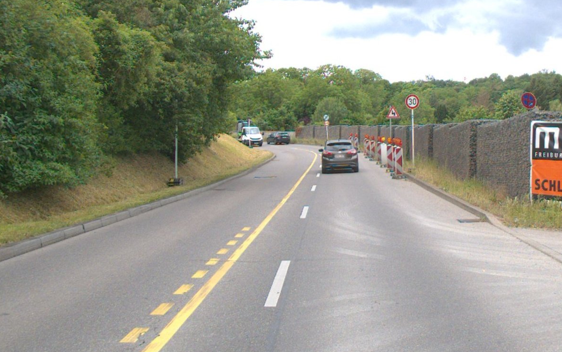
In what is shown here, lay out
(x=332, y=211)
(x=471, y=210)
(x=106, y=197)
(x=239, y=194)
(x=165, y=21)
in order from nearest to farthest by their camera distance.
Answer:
1. (x=471, y=210)
2. (x=332, y=211)
3. (x=106, y=197)
4. (x=239, y=194)
5. (x=165, y=21)

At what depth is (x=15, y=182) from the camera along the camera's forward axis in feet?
50.3

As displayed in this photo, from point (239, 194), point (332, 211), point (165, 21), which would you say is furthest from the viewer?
point (165, 21)

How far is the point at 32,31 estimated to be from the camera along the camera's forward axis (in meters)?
16.2

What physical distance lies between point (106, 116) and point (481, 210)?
36.0 ft

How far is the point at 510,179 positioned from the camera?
17.5 m

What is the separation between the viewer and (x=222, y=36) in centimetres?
2840

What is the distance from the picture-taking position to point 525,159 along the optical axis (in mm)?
15988

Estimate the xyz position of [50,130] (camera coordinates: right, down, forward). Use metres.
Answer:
(-4.86, -0.92, 16.72)

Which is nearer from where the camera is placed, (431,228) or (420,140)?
(431,228)

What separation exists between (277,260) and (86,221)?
5372mm

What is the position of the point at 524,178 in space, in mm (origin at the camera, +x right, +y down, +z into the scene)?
(5217, 69, 16111)

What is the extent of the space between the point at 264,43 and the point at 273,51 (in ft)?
1.75

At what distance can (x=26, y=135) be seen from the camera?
1569cm

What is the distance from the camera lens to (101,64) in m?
21.8

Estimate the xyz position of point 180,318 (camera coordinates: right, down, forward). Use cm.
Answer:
(-89, 121, 705)

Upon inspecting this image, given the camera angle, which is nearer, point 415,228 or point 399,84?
point 415,228

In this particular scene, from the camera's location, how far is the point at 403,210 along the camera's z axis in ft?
57.2

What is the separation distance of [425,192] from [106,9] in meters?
11.8

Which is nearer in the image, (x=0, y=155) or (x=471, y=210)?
(x=0, y=155)

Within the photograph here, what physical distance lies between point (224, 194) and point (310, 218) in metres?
9.26

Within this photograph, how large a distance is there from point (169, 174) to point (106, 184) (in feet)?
26.2

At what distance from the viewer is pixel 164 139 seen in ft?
102
